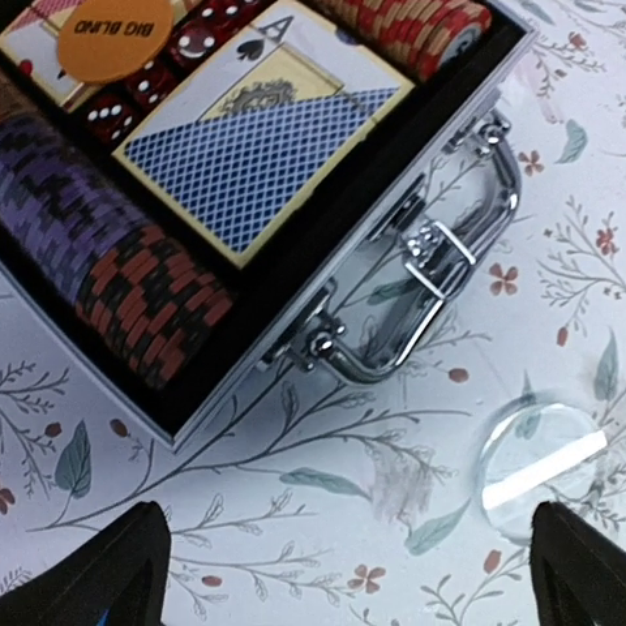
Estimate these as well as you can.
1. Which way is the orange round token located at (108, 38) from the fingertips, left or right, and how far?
left: 0.090 metres
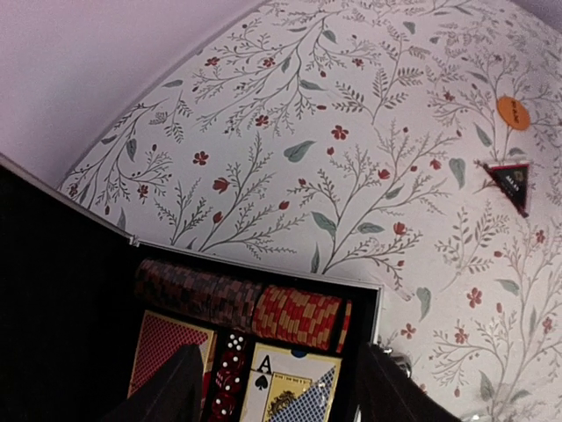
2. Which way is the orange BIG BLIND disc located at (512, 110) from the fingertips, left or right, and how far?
right: 0.277 metres
